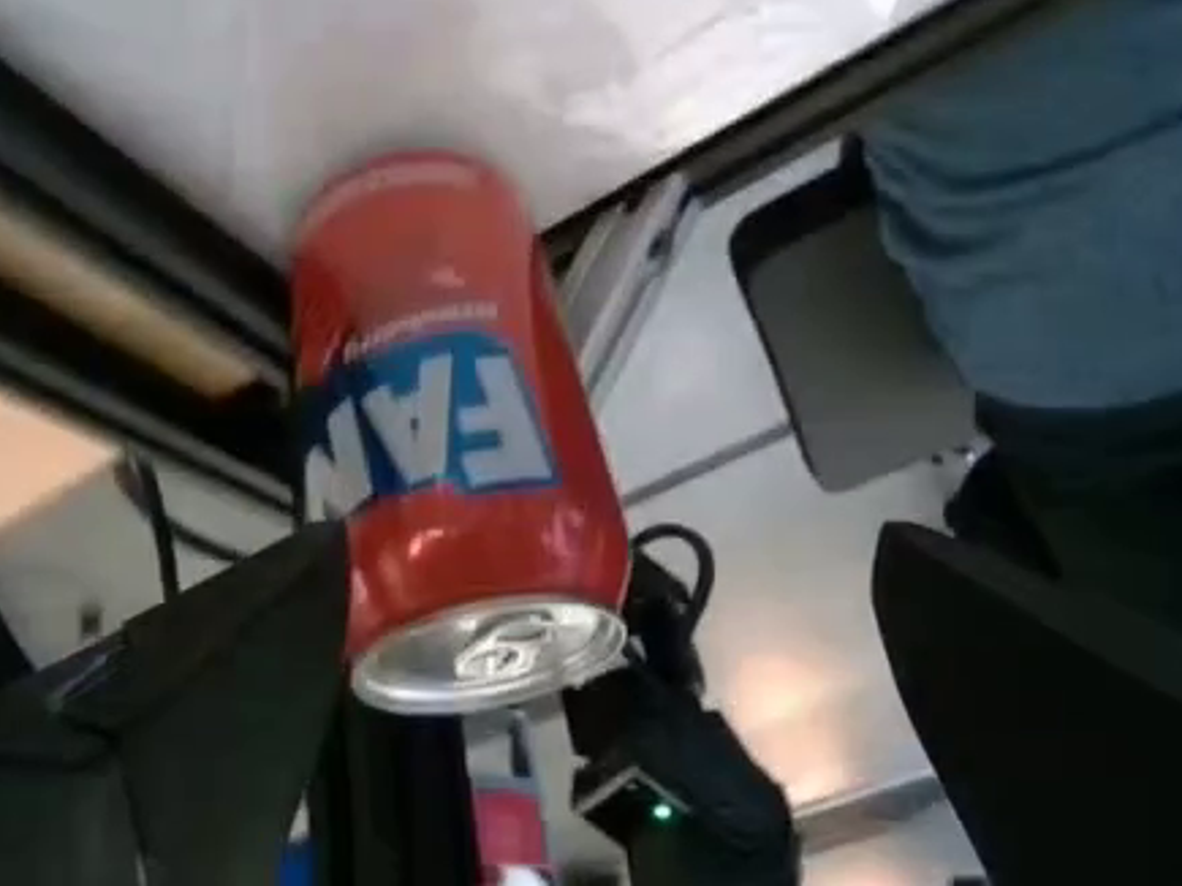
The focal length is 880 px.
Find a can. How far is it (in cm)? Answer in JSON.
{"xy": [446, 422], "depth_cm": 17.6}
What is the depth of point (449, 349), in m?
0.19
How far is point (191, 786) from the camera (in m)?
0.07
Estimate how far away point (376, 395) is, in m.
0.18
